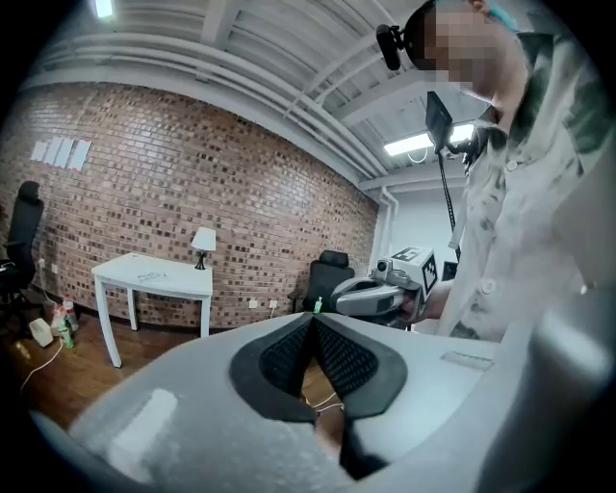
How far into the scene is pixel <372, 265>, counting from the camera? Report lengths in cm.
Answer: Estimated at 270.6 cm.
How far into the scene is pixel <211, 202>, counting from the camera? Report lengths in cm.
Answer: Estimated at 115.2 cm.
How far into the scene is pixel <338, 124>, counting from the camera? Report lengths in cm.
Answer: Estimated at 129.8 cm.
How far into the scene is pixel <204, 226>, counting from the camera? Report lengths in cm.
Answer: Estimated at 114.1 cm.
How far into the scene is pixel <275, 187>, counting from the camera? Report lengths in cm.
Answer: Estimated at 150.3 cm.
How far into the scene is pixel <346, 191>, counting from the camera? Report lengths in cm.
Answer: Estimated at 216.6 cm.
